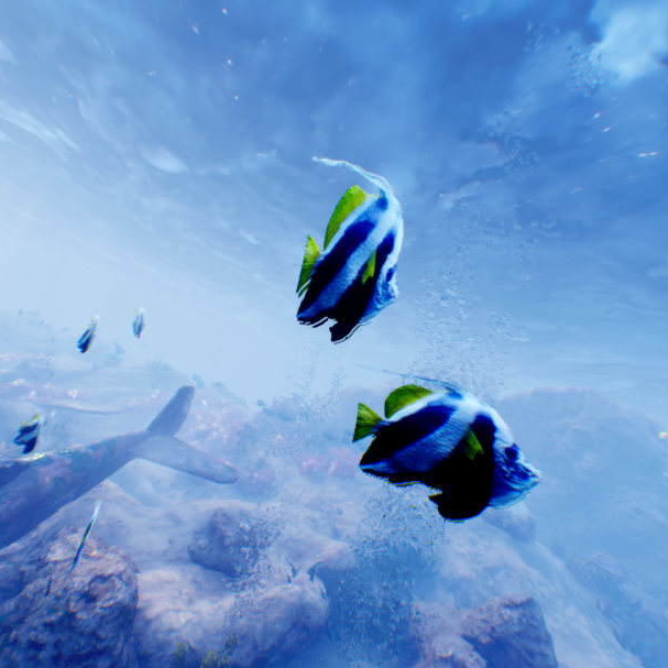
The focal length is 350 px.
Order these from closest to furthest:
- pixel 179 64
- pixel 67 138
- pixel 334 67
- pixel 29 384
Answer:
pixel 334 67 < pixel 179 64 < pixel 29 384 < pixel 67 138

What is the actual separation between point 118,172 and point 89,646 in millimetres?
22674

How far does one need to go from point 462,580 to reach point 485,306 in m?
14.5

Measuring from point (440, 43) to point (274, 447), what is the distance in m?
17.7

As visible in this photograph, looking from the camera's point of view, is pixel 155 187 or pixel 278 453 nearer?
pixel 278 453

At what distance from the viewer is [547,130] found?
9.06 m

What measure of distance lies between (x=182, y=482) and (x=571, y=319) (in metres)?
20.7

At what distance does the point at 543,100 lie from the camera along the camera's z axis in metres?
8.38

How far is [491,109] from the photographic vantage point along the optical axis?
902cm

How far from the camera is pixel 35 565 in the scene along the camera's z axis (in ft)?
16.4

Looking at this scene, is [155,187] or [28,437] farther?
[155,187]

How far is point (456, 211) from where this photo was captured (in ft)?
43.8

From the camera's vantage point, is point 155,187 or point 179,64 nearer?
point 179,64

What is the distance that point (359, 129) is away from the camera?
36.3 ft

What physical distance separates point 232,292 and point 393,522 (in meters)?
33.3

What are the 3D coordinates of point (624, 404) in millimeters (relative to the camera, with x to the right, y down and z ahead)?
(24584, 5985, 30286)

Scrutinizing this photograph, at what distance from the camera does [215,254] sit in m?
28.9

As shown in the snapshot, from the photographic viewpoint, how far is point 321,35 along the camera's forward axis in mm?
8621

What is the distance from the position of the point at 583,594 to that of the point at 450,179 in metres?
15.1

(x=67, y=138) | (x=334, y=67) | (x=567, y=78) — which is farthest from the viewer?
(x=67, y=138)

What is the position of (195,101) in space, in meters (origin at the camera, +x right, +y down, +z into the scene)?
(-4.89, -8.16, 12.32)

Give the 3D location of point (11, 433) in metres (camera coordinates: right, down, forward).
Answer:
(-12.26, 3.77, 13.15)

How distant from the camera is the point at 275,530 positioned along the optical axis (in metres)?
10.1
